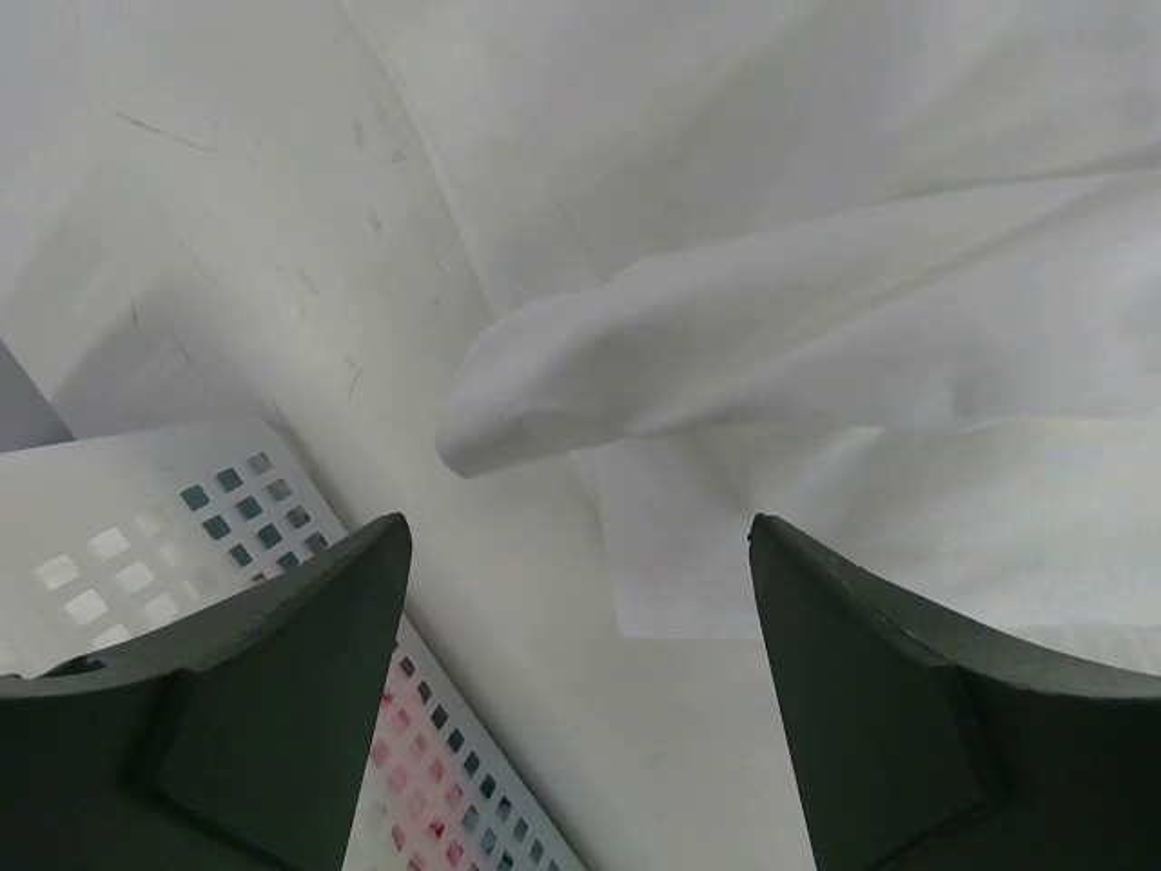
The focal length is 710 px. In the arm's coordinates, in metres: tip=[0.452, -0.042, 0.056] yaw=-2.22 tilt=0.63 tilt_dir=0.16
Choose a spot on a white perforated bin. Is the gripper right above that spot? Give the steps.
White perforated bin: at (135, 530)
Where the gripper would land: (656, 445)
Gap right in the image: about -0.117 m
Gap up in the image: about -0.020 m
Image right, in the arm's axes = (cos(yaw), sin(yaw)) = (cos(-2.22), sin(-2.22)) = (-0.605, -0.797)
Image up, in the arm's axes = (-sin(yaw), cos(yaw)) = (0.797, -0.605)
Move = gap right * image right + gap up * image up = -0.117 * (-0.605, -0.797) + (-0.020) * (0.797, -0.605) = (0.055, 0.105) m
New position = tip + move = (0.452, -0.042) + (0.055, 0.105) = (0.507, 0.063) m
Length of the move = sqrt(0.055^2 + 0.105^2) = 0.119 m
Lined up (within 0.02 m)? 0.119 >= 0.02, so no
